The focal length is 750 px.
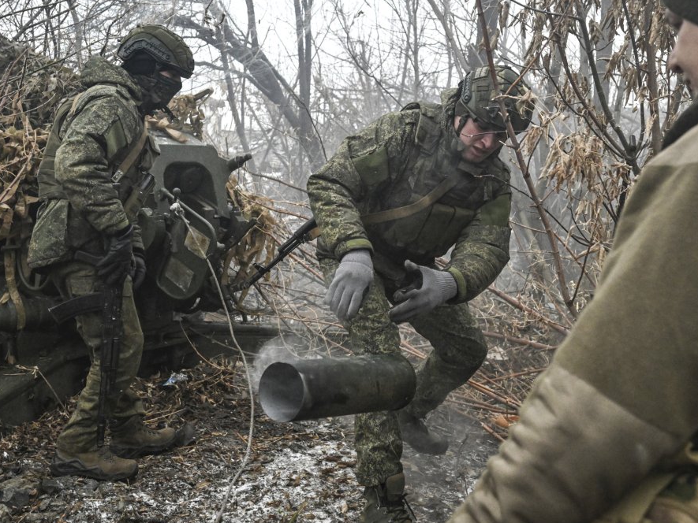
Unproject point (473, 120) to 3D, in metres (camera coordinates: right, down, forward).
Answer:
(0.66, -0.75, 3.93)

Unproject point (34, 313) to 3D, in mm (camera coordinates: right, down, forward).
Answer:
(-2075, 347, 5063)

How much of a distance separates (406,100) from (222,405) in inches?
472

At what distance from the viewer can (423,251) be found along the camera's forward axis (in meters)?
4.29

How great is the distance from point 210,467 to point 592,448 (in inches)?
154

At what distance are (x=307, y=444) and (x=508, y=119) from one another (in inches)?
103

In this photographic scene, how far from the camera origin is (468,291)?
12.4 ft

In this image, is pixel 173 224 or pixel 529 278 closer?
pixel 173 224

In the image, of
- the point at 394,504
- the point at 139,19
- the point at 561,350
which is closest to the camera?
the point at 561,350

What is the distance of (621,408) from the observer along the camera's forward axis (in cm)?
104

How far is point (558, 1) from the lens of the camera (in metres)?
4.00

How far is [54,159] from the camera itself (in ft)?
14.8

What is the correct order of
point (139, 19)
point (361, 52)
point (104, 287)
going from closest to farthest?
point (104, 287), point (139, 19), point (361, 52)

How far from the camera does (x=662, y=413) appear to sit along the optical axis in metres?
1.03

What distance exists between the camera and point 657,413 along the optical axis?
1030 mm

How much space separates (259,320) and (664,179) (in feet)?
19.1

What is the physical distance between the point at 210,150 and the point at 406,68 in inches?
372

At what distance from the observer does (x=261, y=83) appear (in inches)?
573

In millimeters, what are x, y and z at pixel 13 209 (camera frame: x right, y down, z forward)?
(-2231, -348, 5110)

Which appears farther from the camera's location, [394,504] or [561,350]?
[394,504]

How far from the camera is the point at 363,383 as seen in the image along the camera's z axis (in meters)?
2.23

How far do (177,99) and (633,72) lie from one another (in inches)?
168
